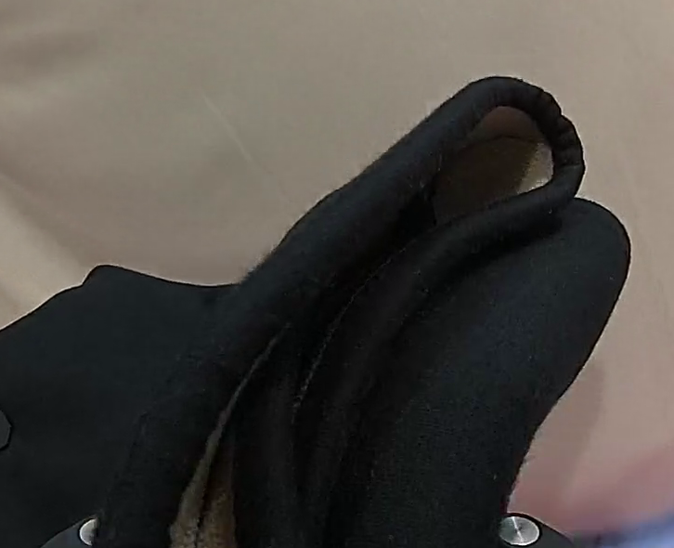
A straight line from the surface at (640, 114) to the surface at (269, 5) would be 18.9 centimetres long.
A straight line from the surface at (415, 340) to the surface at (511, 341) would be 1.5 centimetres long.
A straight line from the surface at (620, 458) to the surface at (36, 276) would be 49.2 centimetres long.
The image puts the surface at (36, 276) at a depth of 47.4 centimetres.
